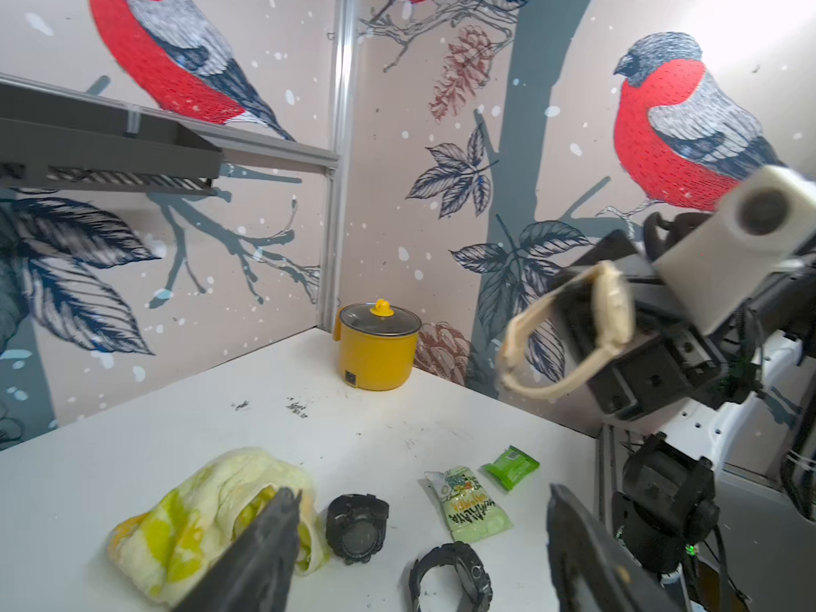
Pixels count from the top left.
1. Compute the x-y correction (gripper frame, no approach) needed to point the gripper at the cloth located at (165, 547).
left 25.0 cm; down 27.5 cm
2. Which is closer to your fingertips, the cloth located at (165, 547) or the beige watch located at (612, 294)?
beige watch
